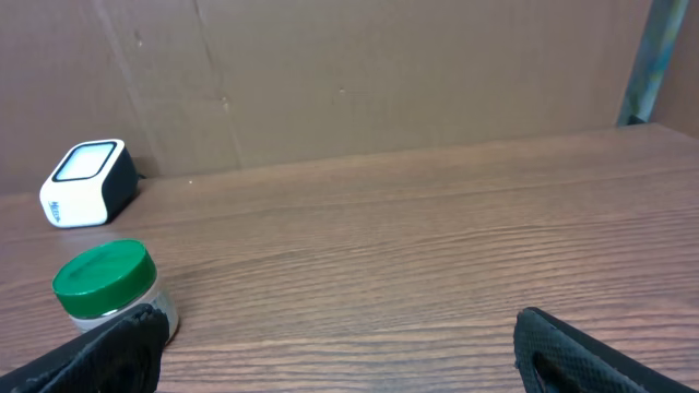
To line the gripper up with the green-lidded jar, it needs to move 17.6cm to the left.
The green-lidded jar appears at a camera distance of 25.8cm.
